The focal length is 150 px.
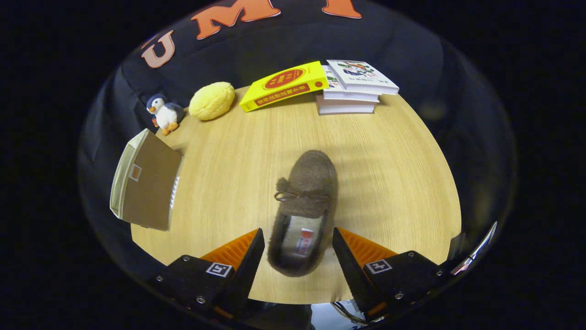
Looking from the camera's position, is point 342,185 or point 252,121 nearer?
point 342,185

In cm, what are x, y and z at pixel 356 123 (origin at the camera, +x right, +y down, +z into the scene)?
(14.3, -13.2, 33.3)

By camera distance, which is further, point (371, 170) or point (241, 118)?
point (241, 118)

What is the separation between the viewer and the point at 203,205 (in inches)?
11.44

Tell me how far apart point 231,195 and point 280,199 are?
0.15 m

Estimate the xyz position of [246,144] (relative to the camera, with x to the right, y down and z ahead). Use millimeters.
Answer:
(-126, -75, 353)

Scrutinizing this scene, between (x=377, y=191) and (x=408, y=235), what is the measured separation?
4.92 inches

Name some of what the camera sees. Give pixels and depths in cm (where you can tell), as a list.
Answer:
- storage box [146, 185]
- yellow round plush [212, 101]: 35.7 cm
- yellow book [284, 85]: 33.6 cm
- small penguin toy [162, 113]
- wooden table [389, 174]: 26.5 cm
- brown fuzzy shoe [304, 206]: 19.1 cm

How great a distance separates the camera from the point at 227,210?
279mm

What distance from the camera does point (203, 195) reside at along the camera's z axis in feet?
0.99

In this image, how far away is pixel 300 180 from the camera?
21.5 centimetres

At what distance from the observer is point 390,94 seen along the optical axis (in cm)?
29.5

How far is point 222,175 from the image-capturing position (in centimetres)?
32.2

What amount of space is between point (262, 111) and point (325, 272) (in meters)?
0.48

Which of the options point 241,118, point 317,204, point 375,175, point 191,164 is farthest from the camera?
point 241,118

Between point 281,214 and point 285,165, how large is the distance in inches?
5.62

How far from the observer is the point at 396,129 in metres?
0.31

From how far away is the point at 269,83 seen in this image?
15.11 inches
